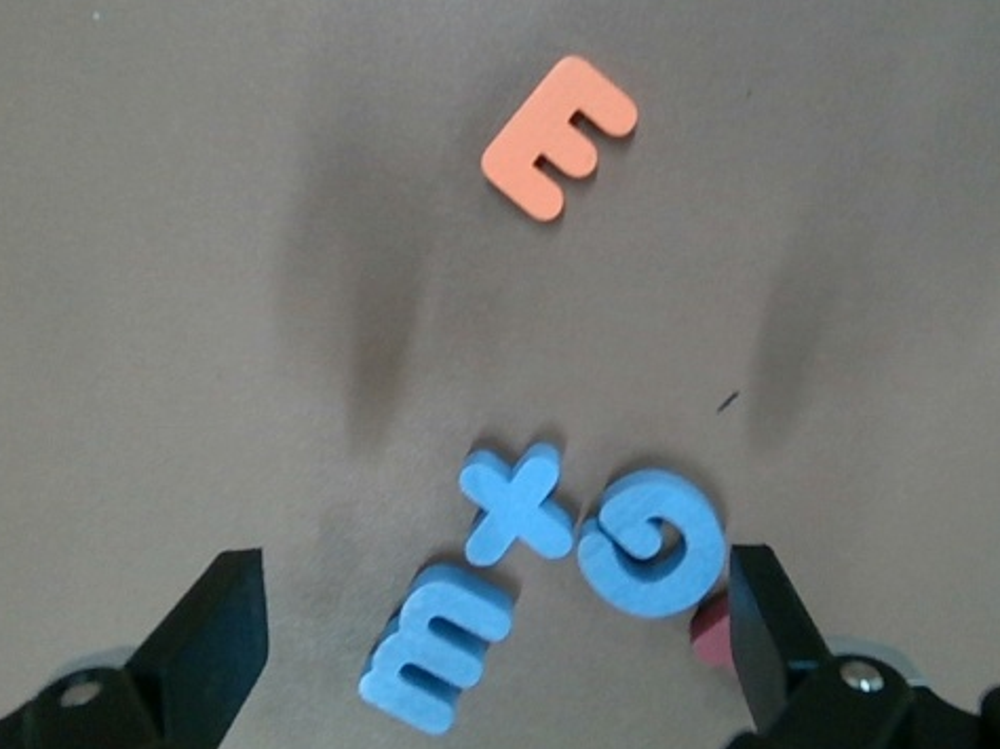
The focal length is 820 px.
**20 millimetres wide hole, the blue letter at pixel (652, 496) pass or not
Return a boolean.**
False

